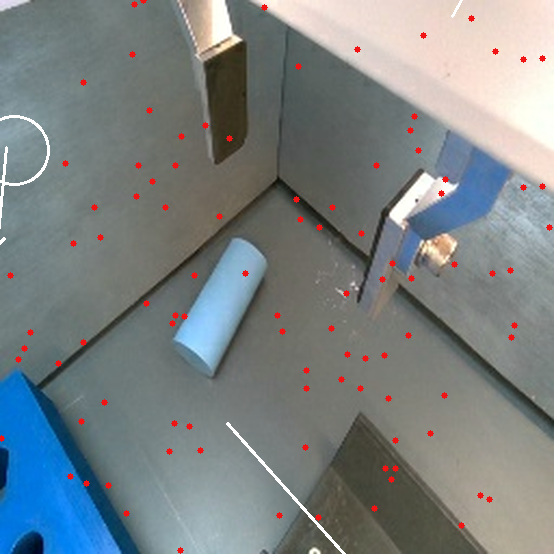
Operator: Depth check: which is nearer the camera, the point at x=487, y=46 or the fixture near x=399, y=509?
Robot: The point at x=487, y=46.
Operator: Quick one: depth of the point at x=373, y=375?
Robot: 30.1 cm.
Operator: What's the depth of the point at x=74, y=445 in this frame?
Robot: 26.0 cm.
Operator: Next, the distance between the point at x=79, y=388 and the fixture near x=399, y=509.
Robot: 26.9 cm.
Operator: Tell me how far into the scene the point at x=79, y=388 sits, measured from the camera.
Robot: 29.4 cm.
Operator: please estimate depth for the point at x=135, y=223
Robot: 32.4 cm.
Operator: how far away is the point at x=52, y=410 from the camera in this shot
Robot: 26.8 cm.
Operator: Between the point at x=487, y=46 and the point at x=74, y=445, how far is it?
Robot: 30.4 cm.
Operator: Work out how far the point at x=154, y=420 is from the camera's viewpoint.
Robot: 28.2 cm.
